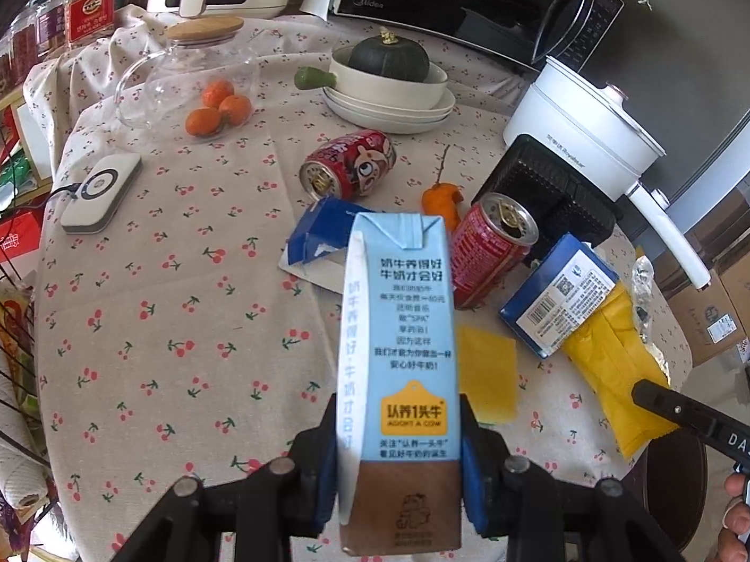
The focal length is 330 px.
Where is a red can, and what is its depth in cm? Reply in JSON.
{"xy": [498, 232], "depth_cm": 19.4}
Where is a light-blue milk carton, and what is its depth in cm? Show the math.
Pixel: (398, 380)
Edge pixels: (337, 383), (457, 383)
Span in the image = 457 − 337 = 120 px
Physical span ≈ 3.5 cm
Depth = focal length × physical span ÷ span in the image = 330 × 3.5 ÷ 120 = 9.6 cm
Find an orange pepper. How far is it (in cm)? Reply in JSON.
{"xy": [439, 200], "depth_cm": 28.1}
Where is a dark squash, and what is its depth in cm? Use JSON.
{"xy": [395, 57], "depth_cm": 28.5}
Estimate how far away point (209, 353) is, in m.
0.181
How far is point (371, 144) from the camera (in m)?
0.258
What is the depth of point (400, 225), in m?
0.113
